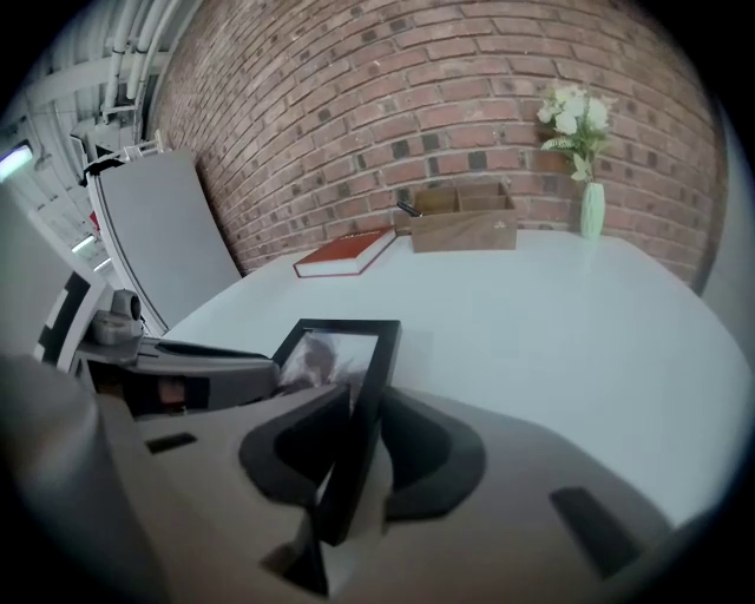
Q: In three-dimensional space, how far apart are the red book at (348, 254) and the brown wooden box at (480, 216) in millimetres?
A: 247 millimetres
